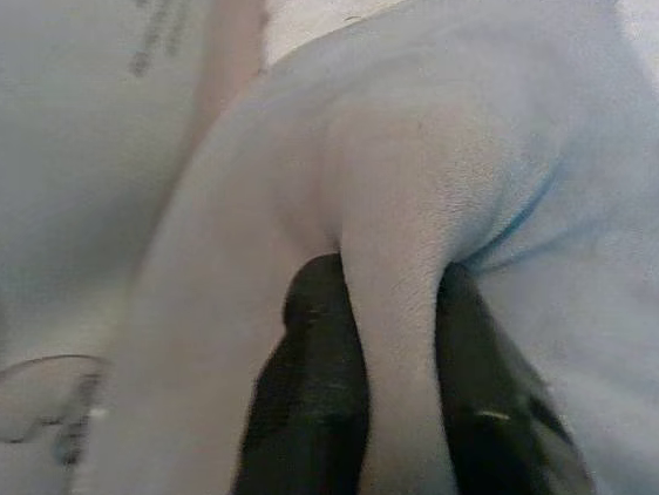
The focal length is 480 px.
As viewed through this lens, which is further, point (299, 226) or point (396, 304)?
point (299, 226)

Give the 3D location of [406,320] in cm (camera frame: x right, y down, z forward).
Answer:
(1.0, 1.0, 6.5)

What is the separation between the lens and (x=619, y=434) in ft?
0.27

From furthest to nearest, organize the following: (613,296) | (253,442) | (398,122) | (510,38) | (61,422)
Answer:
(61,422), (510,38), (613,296), (398,122), (253,442)

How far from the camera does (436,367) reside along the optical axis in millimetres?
63

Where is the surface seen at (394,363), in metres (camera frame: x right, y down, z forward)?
(0.009, 0.015, 0.064)

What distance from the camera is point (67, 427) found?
19.7cm

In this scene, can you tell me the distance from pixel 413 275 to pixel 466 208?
1.6cm

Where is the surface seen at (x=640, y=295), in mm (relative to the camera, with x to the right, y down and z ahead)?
(69, 11, 104)

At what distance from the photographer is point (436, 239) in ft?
0.23

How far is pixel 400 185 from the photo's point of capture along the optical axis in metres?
0.07

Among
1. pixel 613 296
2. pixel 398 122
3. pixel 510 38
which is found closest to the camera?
pixel 398 122

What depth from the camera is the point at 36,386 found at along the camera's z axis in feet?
0.65

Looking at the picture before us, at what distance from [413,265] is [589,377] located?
0.157ft

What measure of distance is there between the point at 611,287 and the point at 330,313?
0.233ft

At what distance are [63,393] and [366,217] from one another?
0.18 m

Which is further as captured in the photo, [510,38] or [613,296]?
[510,38]

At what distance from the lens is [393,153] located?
7.8cm

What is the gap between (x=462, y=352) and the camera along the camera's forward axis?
0.06 meters

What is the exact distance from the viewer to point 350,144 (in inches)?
3.37

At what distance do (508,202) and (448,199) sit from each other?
0.02 metres
